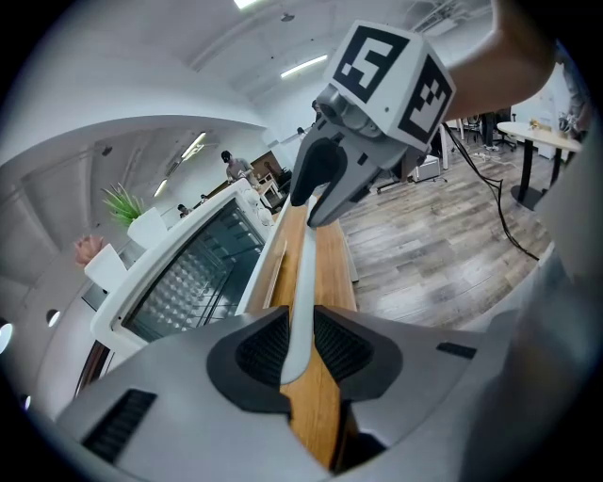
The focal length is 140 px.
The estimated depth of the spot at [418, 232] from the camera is 41.9 in.
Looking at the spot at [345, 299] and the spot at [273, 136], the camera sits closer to the spot at [345, 299].
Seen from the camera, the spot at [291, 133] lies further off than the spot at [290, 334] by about 154.0 in.
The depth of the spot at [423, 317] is 24.6 in.
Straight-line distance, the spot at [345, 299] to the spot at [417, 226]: 53.0 in.
